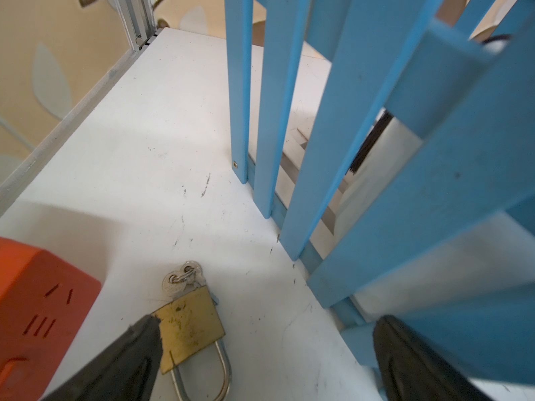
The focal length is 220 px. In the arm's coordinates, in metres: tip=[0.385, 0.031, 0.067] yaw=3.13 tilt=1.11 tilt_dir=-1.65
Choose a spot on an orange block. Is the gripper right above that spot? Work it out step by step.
Orange block: pixel (21, 298)
Spot straight below the gripper: (258, 342)
Gap right in the picture ≈ -0.105 m
Gap up in the picture ≈ 0.009 m
Picture right, in the arm's axes = (cos(yaw), sin(yaw)) = (cos(3.13), sin(3.13)) = (-1.000, 0.012)
Picture up, in the arm's axes = (-sin(yaw), cos(yaw)) = (-0.012, -1.000)
Move = gap right × picture right + gap up × picture up = -0.105 × (-1.000, 0.012) + 0.009 × (-0.012, -1.000) = (0.105, -0.010) m
New position = tip + move = (0.385, 0.031) + (0.105, -0.010) = (0.490, 0.021) m
Length of the move = √(0.105² + (-0.010)²) = 0.105 m
Lined up (within 0.02 m)? 0.105 ≥ 0.02, so no
